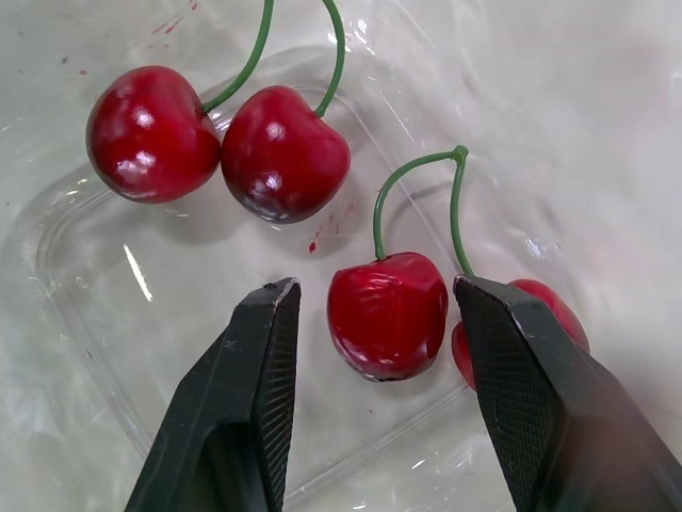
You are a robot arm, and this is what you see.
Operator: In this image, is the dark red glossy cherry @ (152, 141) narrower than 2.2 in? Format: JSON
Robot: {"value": true}
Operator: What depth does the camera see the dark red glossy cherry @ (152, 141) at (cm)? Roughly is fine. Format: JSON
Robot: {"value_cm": 10}
